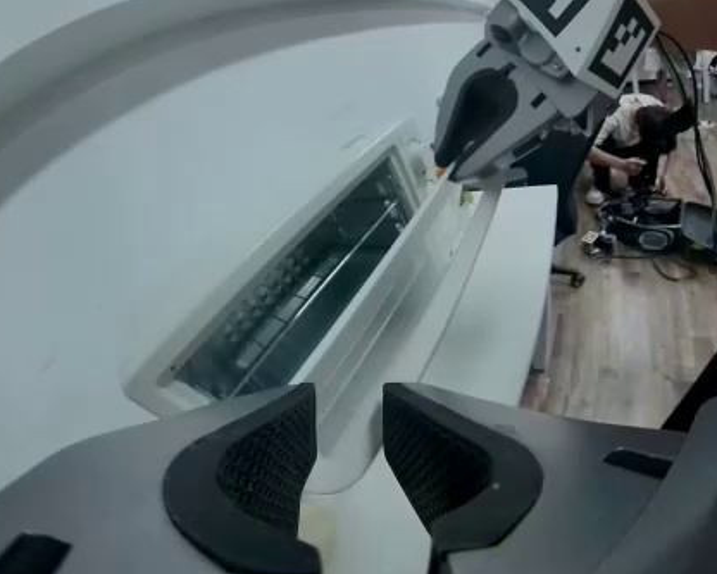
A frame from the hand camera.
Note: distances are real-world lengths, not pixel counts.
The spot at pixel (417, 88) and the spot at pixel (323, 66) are 66.1 cm apart.
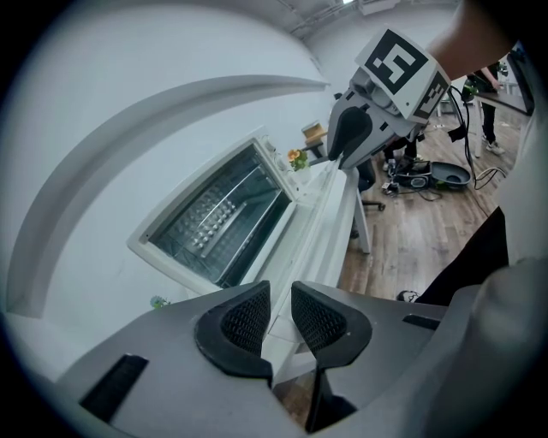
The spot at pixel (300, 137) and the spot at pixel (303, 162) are 111.6 cm apart.
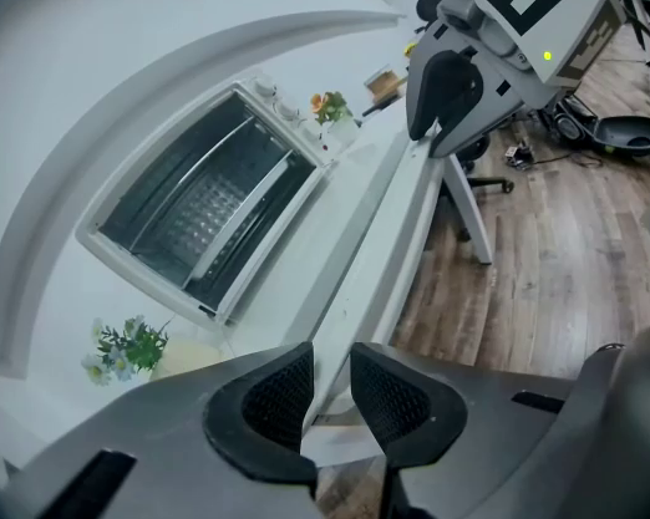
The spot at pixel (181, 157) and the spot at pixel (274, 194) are 18.2 cm apart.
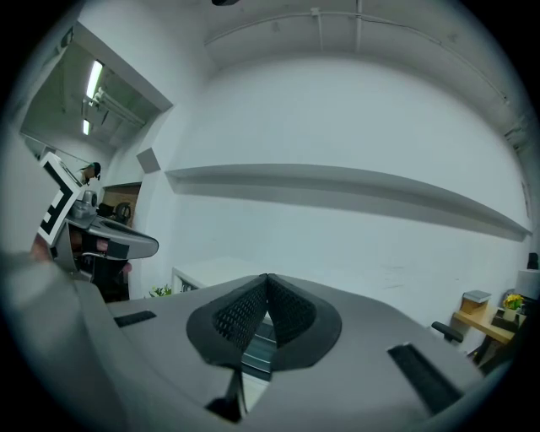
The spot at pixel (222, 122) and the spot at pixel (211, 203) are 59.0 cm apart.
